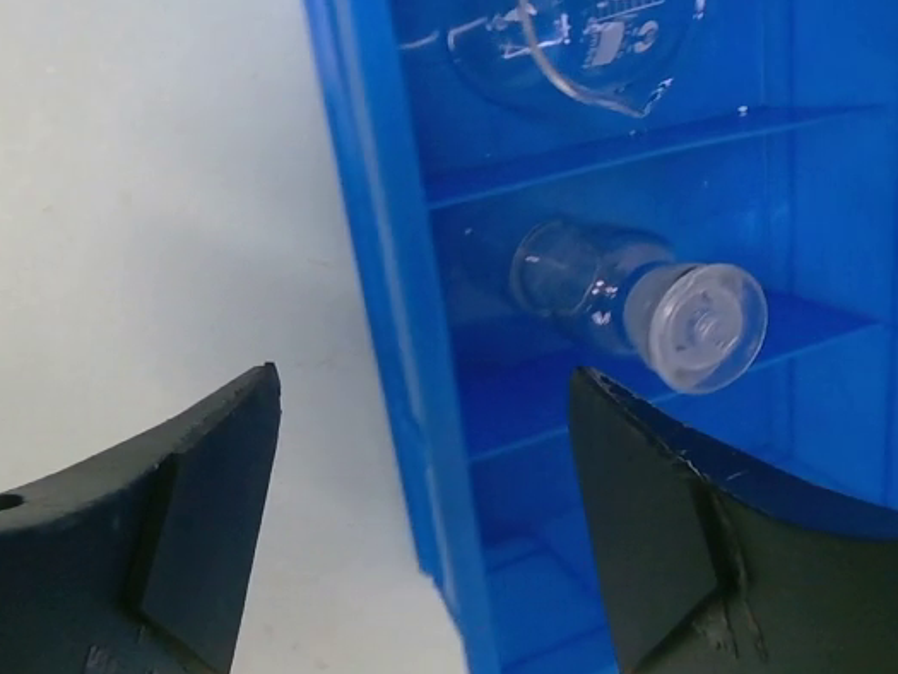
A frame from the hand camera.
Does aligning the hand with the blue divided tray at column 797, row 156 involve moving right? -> Yes
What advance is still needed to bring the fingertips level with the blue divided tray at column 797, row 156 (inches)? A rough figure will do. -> Roughly 5 in
